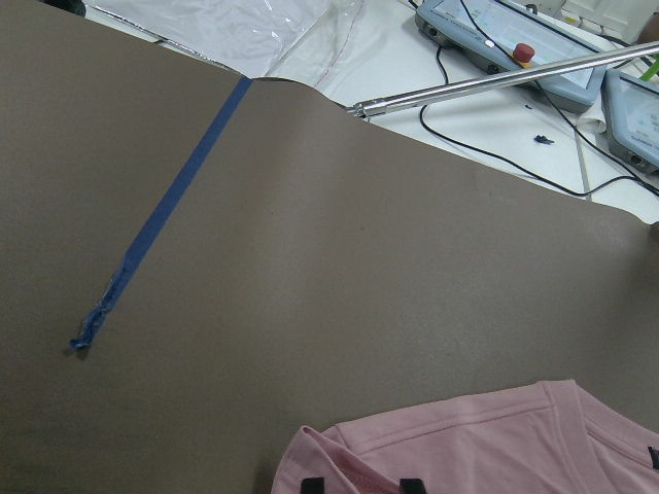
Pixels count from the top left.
[request] The point at [212, 426]: more than 10 cm from the lens or not? (yes/no)
[reply] Yes.
[request] depth check: the point at [332, 74] beyond the point at [586, 330]? (yes/no)
[reply] Yes.
[request] What depth would a depth sensor at the camera report for the point at [114, 137] in cm?
[reply] 32 cm.
[request] Distance of the point at [586, 330] relative to the point at [540, 294] in cm?
[reply] 4 cm.
